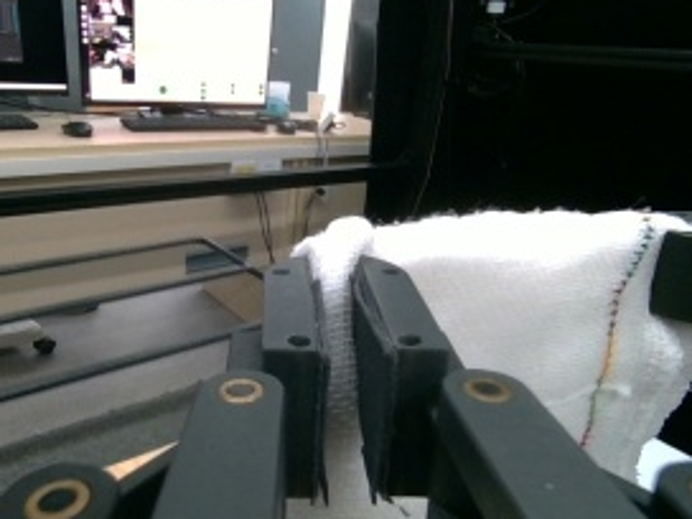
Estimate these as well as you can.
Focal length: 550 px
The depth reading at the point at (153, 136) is 1.45 m.
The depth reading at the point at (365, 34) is 2.46 m.
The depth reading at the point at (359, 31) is 2.49 m.
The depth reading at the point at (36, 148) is 1.18 m.
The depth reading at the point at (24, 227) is 1.24 m.
